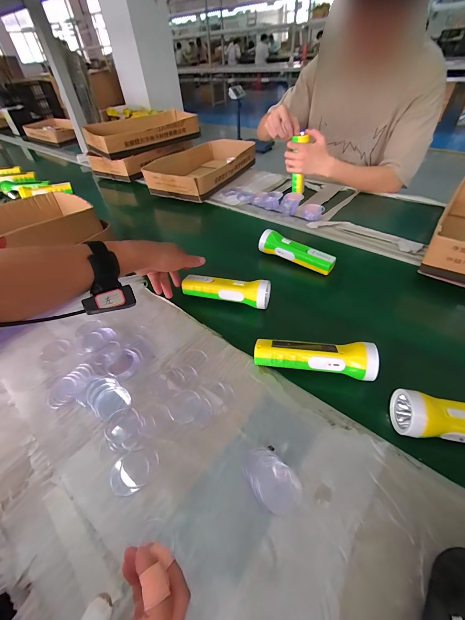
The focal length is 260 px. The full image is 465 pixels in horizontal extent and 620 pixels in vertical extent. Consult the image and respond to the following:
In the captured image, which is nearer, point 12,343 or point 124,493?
point 124,493

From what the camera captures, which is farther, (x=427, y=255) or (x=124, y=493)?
(x=427, y=255)

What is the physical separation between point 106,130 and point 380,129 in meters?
0.88

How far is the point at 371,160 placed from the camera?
2.761 feet

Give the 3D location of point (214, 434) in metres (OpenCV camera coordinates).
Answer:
(-0.023, 0.156, 0.329)

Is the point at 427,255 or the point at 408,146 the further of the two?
the point at 408,146

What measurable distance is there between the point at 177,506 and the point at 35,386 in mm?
276

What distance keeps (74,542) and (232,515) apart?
161 millimetres

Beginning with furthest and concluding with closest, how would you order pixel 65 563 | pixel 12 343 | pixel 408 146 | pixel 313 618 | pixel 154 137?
pixel 154 137
pixel 408 146
pixel 12 343
pixel 65 563
pixel 313 618

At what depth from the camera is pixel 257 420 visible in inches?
13.36

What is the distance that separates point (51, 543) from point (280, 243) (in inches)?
22.36

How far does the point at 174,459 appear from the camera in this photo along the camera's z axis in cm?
31.5

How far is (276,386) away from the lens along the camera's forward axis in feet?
1.23

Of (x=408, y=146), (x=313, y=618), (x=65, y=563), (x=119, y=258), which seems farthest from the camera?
(x=408, y=146)

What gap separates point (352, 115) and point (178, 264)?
32.20 inches

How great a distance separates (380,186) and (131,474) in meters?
0.93

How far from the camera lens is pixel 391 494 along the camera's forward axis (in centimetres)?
27.5

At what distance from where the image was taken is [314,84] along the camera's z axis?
32.32 inches

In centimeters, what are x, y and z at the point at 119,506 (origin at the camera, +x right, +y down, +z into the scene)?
(-12.3, 21.3, 28.5)

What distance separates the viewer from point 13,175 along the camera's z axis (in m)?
1.06

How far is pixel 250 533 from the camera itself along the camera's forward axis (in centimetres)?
26.1

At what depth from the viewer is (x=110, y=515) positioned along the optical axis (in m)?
0.28

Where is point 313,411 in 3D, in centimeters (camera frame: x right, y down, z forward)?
(10.7, 13.3, 34.6)
